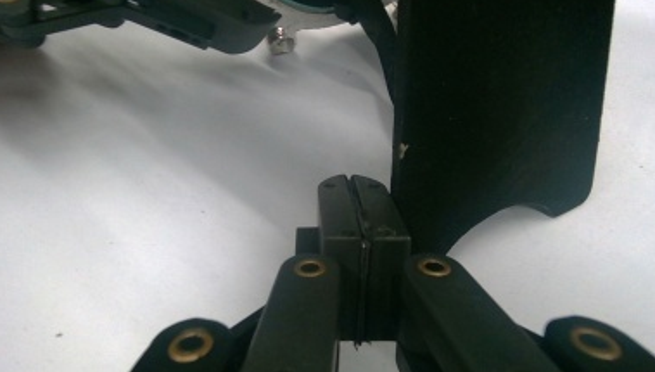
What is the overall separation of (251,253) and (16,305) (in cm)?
6.8

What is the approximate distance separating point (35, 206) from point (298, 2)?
0.368 feet

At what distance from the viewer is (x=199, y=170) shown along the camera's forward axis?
0.127 meters

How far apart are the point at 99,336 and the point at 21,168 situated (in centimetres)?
7.2

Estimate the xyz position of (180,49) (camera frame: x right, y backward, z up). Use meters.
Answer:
(-0.063, -0.158, 0.059)

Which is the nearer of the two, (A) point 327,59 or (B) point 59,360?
(B) point 59,360

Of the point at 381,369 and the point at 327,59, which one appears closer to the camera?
the point at 381,369

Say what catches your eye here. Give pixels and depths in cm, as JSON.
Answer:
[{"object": "flat black stand panel", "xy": [507, 97], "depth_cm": 9.9}]

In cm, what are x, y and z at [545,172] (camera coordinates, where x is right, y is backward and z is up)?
(6.1, -10.7, 0.4)

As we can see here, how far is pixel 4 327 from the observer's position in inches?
3.98

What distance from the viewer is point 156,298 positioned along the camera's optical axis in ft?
0.344

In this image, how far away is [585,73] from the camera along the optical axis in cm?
10.7

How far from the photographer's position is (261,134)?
13.4 centimetres

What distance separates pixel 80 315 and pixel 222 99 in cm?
8.6

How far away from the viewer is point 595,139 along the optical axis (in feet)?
0.362

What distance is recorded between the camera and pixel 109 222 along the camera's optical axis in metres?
0.117

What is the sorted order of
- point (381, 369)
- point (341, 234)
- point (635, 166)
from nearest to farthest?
1. point (341, 234)
2. point (381, 369)
3. point (635, 166)

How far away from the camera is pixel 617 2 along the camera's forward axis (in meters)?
0.168
